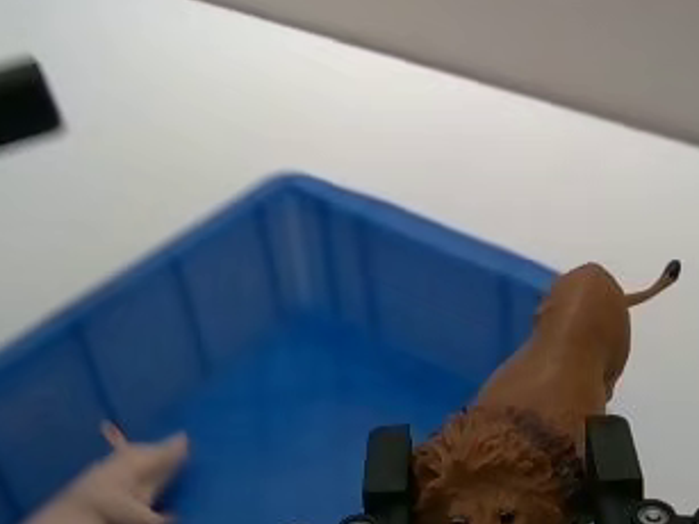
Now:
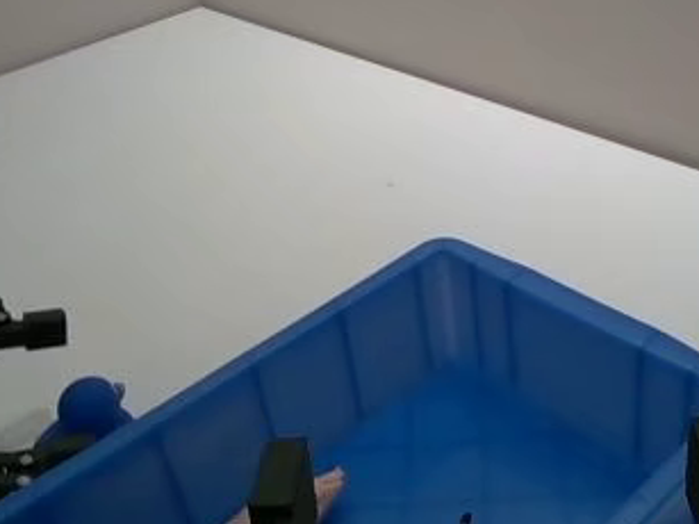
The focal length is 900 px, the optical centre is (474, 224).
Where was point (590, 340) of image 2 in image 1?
[452, 273]
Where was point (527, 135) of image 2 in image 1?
[373, 74]
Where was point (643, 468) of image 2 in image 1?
hidden
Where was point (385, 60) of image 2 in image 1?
out of view
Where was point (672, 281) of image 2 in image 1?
[531, 215]
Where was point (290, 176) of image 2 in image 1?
[115, 123]
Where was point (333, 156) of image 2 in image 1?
[163, 100]
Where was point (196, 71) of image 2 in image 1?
[2, 13]
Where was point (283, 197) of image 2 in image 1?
[108, 145]
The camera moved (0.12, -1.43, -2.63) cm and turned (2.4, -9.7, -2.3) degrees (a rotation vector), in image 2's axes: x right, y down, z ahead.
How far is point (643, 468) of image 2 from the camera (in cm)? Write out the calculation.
Match in image 1: hidden, so can't triangulate
Depth by eye ≈ 39.5 cm
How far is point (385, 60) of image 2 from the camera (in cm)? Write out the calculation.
Match in image 1: out of view, so can't triangulate
Depth by eye ≈ 80.1 cm
